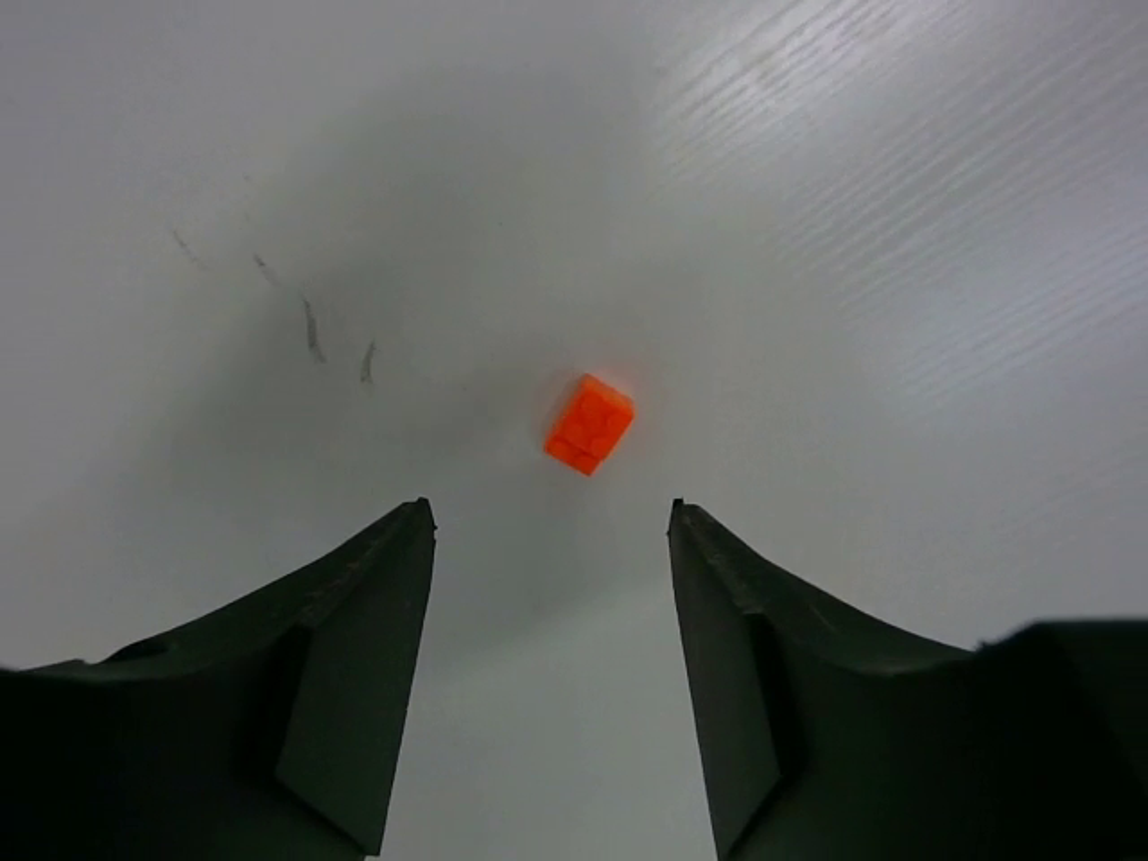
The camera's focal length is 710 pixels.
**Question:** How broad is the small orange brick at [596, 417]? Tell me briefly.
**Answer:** Best guess: 17 mm.

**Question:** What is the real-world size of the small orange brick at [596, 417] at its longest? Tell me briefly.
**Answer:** Somewhere around 25 mm.

